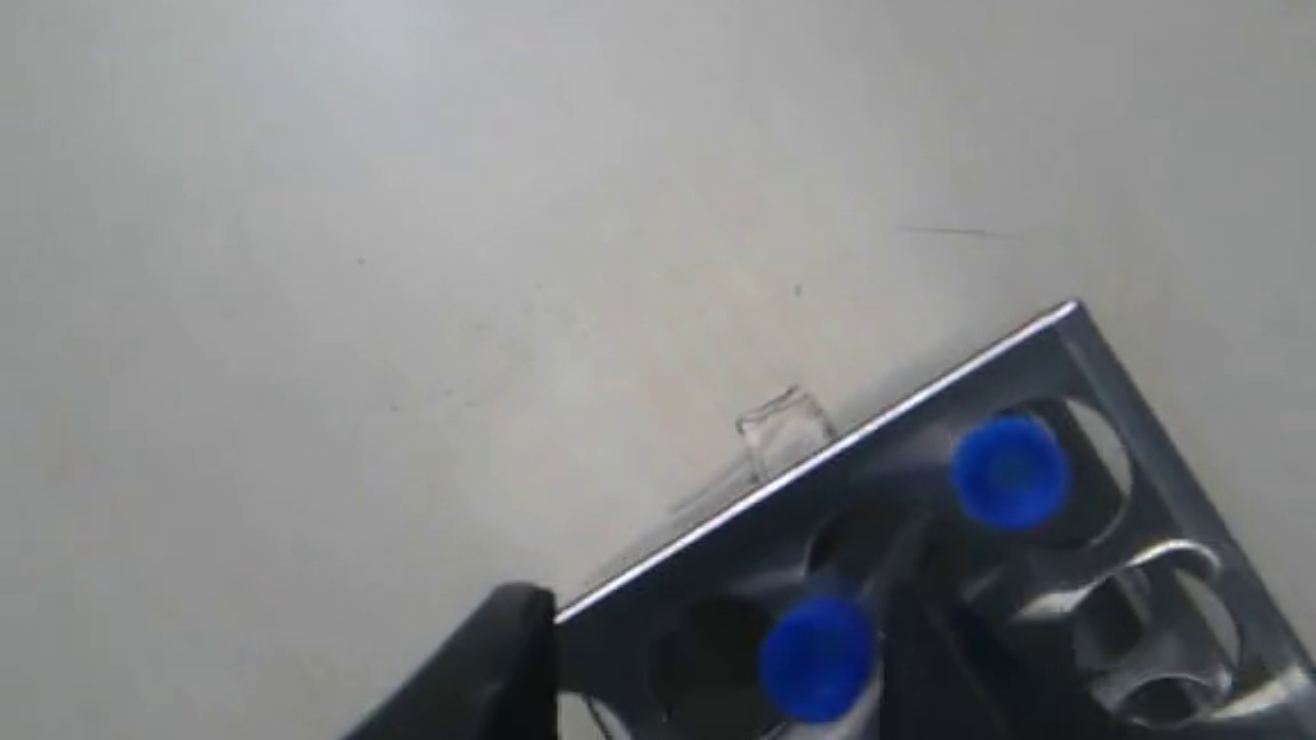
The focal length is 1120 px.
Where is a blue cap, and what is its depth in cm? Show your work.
Location: (819, 652)
Opposite edges: (776, 702), (865, 614)
Span in the image = √((865 − 776)² + (702 − 614)²) = 125 px
Physical span ≈ 1.4 cm
Distance = focal length × physical span ÷ span in the image = 1120 × 1.4 ÷ 125 = 12.5 cm
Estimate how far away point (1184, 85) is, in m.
0.24
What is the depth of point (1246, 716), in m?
0.15
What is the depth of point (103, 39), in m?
0.26
